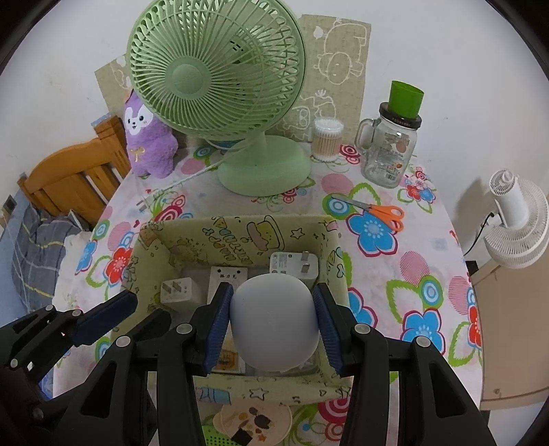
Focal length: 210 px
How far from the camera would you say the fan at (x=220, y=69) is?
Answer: about 14.1 centimetres
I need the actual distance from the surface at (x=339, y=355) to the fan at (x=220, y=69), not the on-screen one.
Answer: about 21.9 centimetres
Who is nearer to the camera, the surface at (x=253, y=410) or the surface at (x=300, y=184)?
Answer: the surface at (x=253, y=410)
